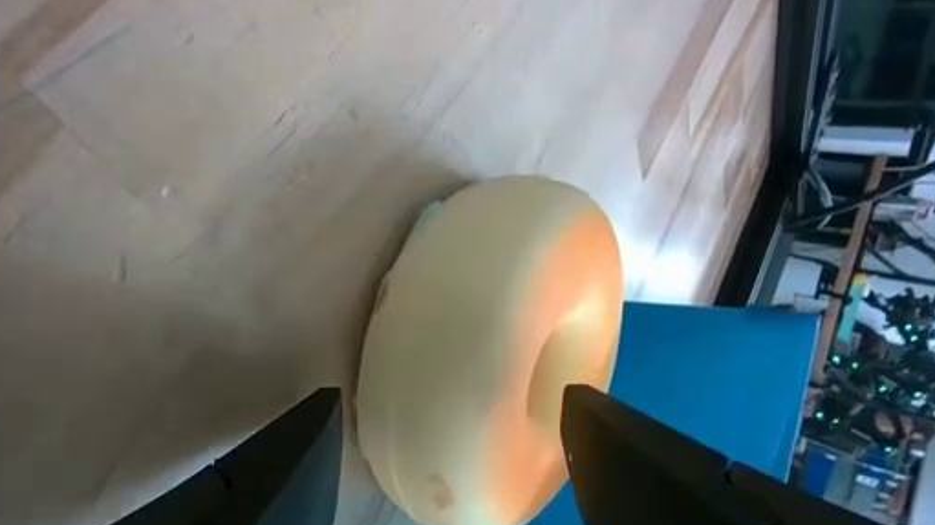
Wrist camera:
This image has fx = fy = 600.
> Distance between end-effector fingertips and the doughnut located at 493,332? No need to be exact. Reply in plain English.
It's 19 millimeters.
